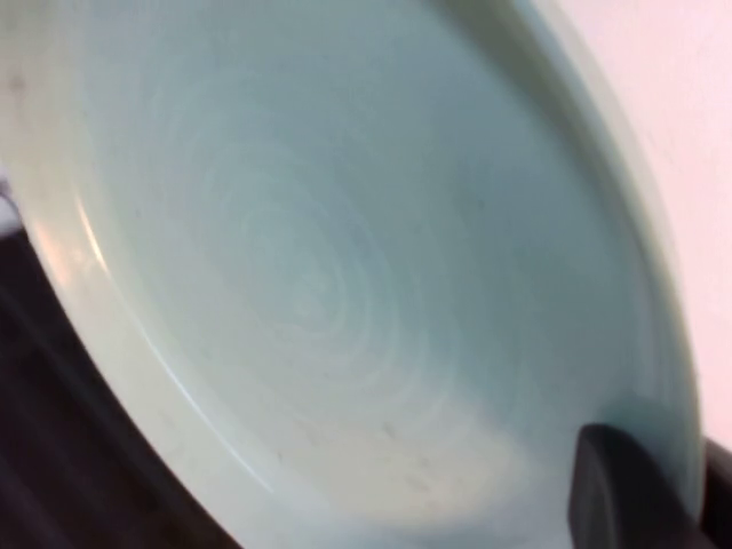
lens-to-spot at column 702, row 463 distance (meters): 0.10
Euclidean the spot at column 97, row 446–the spot at column 618, row 488 (meters): 0.41
the spot at column 97, row 446 camera distance (meters): 0.44
est. distance the spot at column 638, row 522 to the spot at column 702, row 463 (meters): 0.02
depth to the spot at column 655, row 467 (meters): 0.10
